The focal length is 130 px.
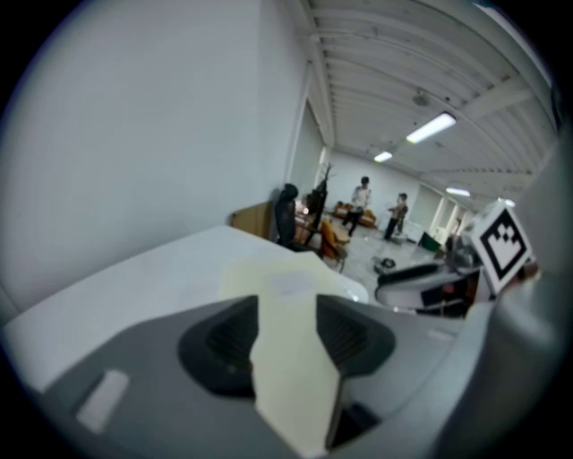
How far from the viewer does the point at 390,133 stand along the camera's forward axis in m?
2.146

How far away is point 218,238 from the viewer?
17.87 inches

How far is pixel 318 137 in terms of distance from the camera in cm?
287.0

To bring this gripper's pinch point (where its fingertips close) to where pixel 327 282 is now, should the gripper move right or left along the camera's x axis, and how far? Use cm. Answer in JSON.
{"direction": "right", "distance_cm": 7.7}

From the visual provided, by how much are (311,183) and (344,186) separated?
1.584 metres

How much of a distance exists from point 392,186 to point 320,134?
326.4 cm

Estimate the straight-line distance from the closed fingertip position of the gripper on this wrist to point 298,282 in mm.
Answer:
167

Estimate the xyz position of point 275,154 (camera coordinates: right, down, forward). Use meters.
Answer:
(-0.112, -0.646, 1.073)

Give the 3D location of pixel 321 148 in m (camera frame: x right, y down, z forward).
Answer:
(1.017, -2.458, 3.664)

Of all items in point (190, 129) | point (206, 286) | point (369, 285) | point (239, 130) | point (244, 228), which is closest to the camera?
point (206, 286)

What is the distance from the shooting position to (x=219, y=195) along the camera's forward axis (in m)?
0.660

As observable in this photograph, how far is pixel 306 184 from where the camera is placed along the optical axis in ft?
10.678

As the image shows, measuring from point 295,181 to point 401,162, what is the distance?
4.130 meters

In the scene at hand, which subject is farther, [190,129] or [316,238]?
[316,238]

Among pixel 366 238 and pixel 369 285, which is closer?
pixel 369 285

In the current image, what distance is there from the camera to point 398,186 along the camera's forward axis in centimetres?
397.6

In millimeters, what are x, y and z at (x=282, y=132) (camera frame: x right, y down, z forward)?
(-52, -863, 1043)

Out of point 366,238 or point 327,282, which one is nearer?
point 327,282

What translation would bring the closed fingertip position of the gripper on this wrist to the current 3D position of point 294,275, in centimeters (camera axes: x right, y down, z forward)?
(0.5, 4.7, 17.4)

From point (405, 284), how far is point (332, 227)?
243.5cm

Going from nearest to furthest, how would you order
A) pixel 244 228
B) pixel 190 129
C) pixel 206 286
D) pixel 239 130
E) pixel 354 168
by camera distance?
pixel 206 286
pixel 190 129
pixel 239 130
pixel 244 228
pixel 354 168

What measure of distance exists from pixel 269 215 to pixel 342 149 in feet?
14.061

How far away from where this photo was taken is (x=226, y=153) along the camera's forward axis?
0.601 metres

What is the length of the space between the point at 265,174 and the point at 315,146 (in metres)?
2.556

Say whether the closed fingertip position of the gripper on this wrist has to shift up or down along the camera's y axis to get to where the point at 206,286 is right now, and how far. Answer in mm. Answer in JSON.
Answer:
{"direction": "down", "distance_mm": 78}

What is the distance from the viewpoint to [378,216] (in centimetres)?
453.2

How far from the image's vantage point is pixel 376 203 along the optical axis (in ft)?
14.473
